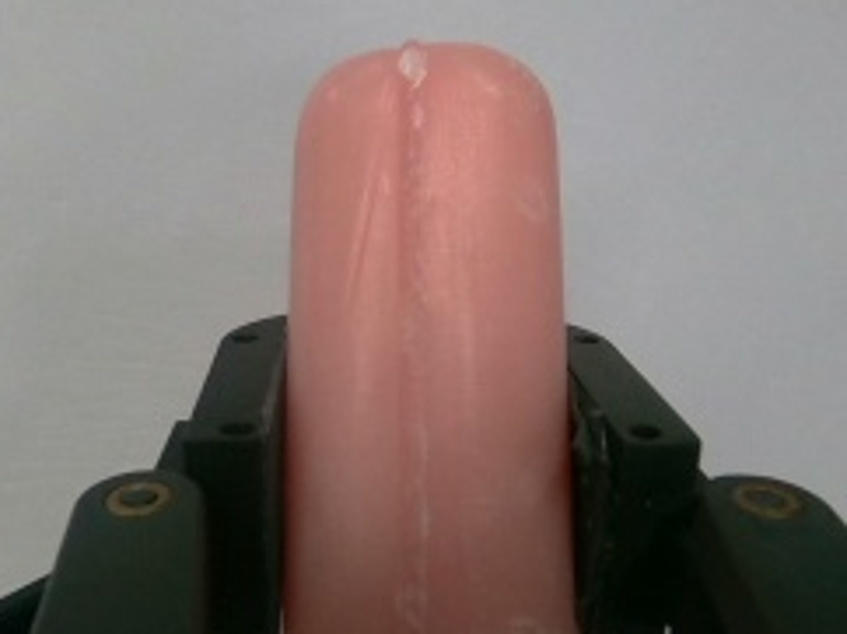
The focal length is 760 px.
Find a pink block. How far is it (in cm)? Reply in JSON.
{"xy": [428, 628], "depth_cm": 7.9}
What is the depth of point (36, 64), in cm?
15.3
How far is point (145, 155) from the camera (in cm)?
15.1
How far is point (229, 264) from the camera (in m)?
0.15
